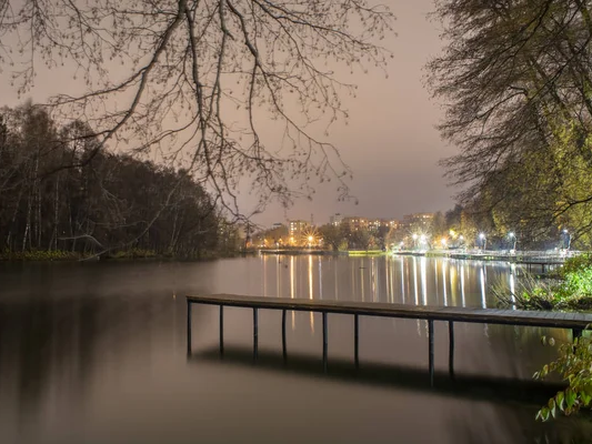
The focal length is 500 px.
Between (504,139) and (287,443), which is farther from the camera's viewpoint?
(504,139)

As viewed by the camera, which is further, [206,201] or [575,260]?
[575,260]

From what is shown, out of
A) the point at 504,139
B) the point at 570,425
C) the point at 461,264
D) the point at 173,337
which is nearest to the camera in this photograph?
the point at 570,425

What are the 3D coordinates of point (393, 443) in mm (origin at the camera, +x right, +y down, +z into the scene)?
(1299, 2952, 6750)

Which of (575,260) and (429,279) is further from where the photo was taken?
(429,279)

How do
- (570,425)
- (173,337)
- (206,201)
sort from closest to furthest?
(206,201)
(570,425)
(173,337)

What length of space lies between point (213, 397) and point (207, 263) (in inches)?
2083

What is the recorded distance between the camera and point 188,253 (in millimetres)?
4014

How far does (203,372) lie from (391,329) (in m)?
6.30

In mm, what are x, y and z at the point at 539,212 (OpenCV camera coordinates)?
(4948, -191, 10396)

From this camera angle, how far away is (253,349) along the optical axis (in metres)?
11.7

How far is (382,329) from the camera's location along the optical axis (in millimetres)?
14419

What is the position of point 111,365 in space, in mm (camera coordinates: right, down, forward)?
(-4019, 3135, 10885)

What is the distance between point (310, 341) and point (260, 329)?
2.30 meters

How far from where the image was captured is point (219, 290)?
27.5 m

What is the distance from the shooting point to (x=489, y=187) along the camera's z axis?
39.4 feet

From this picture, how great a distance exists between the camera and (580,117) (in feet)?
33.3

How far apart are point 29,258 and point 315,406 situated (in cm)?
4274

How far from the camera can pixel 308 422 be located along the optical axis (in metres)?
7.41

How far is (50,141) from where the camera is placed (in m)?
2.33

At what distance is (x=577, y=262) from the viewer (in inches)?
621

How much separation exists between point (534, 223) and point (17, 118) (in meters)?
9.93

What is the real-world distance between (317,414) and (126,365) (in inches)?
205
